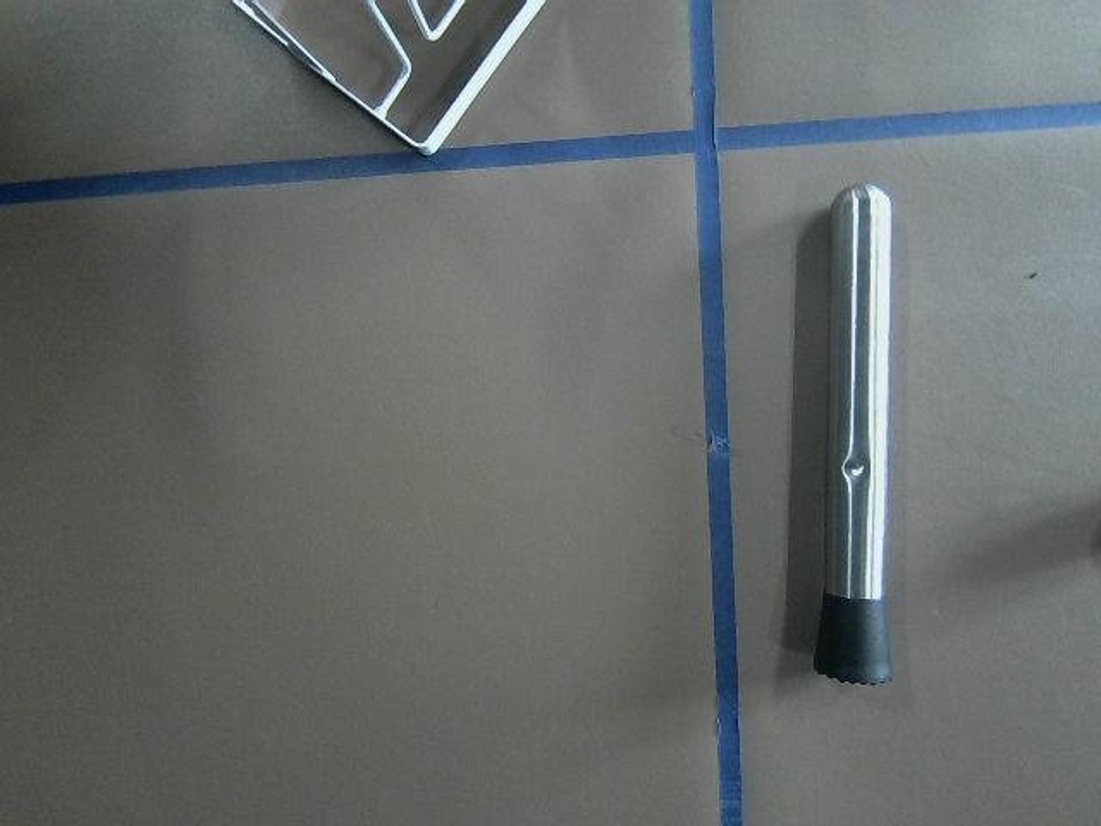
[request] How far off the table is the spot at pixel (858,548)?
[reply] The spot at pixel (858,548) is 2.1 cm above the table.
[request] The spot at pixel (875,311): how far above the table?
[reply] The spot at pixel (875,311) is 1.6 cm above the table.
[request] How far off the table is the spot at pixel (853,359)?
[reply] Measured up from the table, the spot at pixel (853,359) is at 1.7 cm.
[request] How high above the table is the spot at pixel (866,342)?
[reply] The spot at pixel (866,342) is 1.7 cm above the table.
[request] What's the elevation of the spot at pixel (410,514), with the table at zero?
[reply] Relative to the table, the height of the spot at pixel (410,514) is 0.0 cm.
